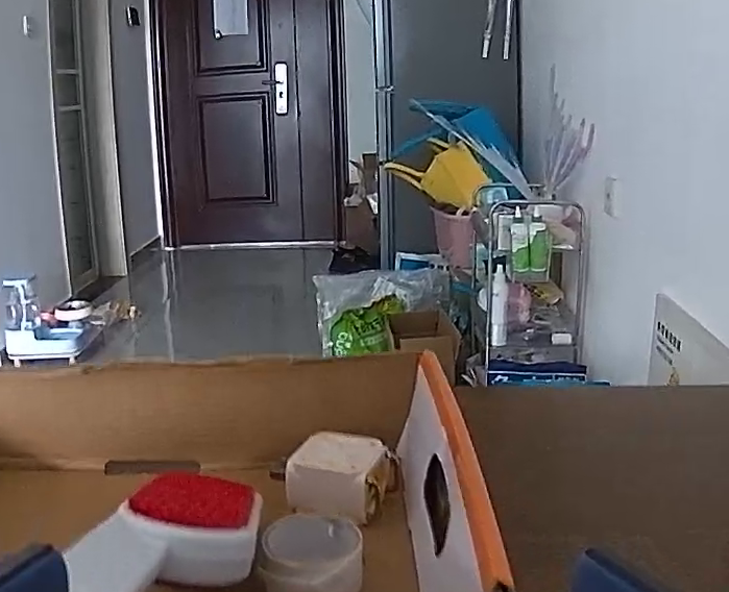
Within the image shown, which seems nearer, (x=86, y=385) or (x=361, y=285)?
(x=86, y=385)

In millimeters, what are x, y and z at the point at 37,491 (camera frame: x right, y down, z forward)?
(-190, 111, 412)

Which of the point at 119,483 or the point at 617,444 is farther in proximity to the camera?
the point at 617,444

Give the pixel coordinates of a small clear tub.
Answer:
(313, 557)

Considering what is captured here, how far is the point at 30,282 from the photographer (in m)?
2.960

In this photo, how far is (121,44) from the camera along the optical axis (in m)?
4.066

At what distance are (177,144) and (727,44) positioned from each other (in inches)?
158.23

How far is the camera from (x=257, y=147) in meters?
4.686

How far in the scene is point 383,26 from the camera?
2.871m

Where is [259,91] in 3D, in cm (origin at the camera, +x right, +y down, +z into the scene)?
(-62.8, -125.5, 460.0)

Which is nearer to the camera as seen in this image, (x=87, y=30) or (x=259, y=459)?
(x=259, y=459)

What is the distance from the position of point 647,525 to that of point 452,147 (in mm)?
2300

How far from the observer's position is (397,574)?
33.7cm

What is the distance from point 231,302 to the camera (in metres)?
3.644

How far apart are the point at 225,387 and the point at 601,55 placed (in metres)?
1.658

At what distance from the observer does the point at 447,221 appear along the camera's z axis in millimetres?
2666

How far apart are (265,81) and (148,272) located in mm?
1360

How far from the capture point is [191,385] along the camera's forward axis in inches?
16.99
